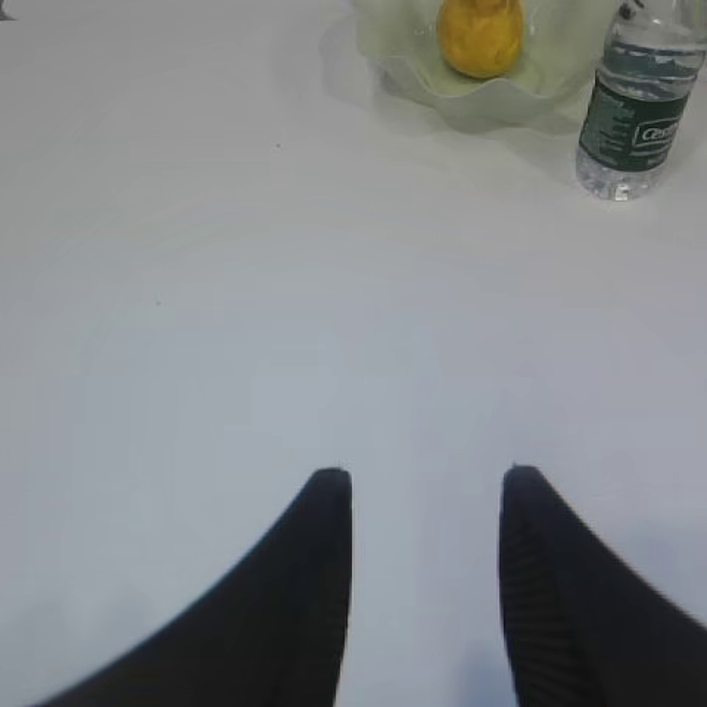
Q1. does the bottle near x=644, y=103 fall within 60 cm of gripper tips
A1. Yes.

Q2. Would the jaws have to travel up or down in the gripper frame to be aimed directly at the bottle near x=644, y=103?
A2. Up.

